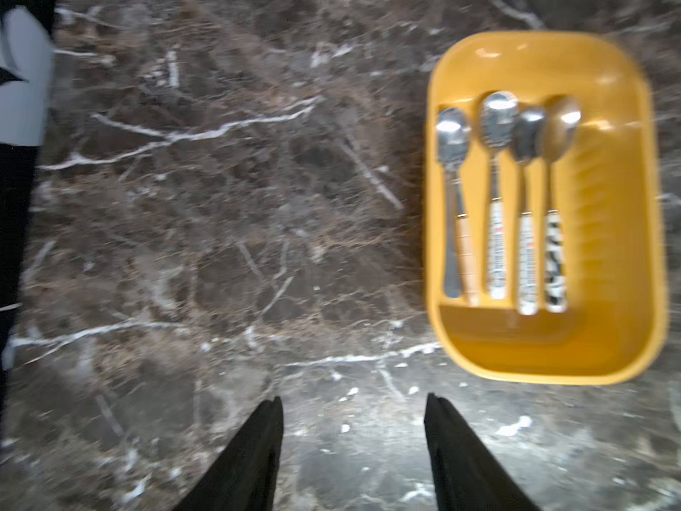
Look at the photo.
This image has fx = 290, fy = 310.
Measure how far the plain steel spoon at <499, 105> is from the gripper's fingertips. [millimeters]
271
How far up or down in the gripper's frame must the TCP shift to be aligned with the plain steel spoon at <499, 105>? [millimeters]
79 up
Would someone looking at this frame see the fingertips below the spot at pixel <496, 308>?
yes
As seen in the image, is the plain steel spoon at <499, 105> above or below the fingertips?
above
